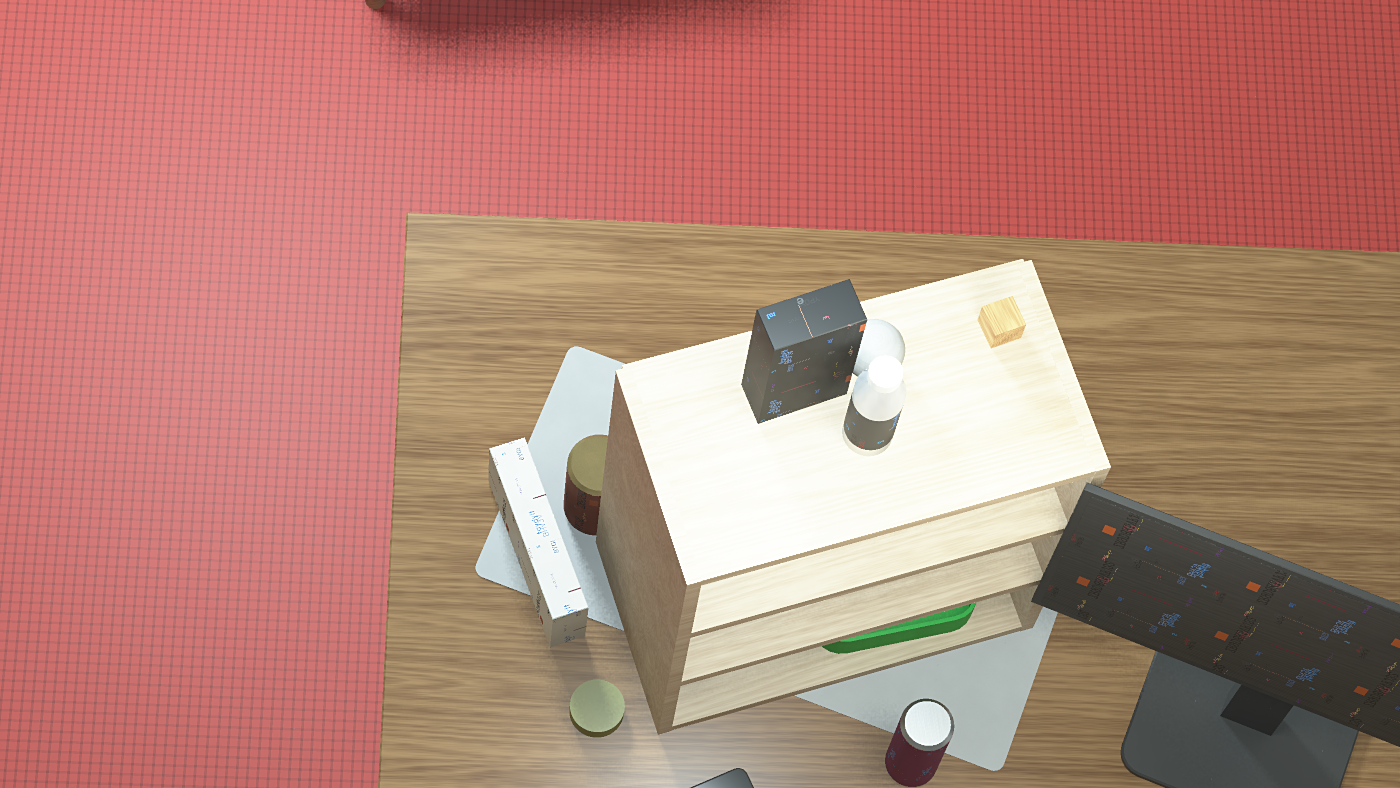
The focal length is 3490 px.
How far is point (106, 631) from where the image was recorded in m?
4.480

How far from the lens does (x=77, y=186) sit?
471.7 centimetres

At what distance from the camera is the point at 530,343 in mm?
3656

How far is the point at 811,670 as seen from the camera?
352.3cm

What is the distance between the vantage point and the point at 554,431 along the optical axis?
11.873 ft

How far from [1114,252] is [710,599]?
751 mm

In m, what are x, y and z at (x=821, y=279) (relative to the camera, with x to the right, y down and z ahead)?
(0.129, -0.122, 3.707)

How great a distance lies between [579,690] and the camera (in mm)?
3494

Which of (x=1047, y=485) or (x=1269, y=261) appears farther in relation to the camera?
(x=1269, y=261)

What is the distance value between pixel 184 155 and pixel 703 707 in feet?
5.143

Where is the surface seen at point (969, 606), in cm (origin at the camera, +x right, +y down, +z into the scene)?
(27.4, 21.6, 355.2)

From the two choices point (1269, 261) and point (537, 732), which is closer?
point (537, 732)

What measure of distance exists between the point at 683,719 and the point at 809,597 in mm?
310

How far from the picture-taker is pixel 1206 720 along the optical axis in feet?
11.603

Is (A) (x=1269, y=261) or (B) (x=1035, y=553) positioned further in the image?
(A) (x=1269, y=261)

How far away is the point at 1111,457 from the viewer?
3651mm

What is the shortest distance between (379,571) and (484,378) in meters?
0.951
